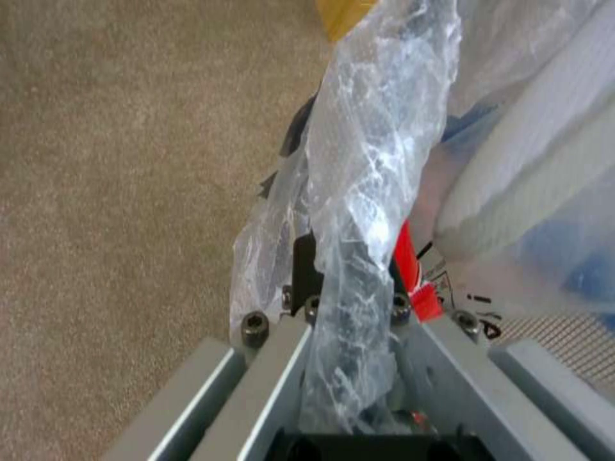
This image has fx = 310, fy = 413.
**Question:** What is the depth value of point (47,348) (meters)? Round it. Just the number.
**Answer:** 0.36

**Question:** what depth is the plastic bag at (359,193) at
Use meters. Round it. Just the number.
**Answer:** 0.11

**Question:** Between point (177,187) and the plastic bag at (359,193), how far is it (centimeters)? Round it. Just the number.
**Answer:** 42

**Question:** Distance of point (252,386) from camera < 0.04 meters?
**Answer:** No

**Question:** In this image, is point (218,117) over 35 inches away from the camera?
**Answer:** No

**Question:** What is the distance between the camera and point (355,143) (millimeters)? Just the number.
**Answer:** 111

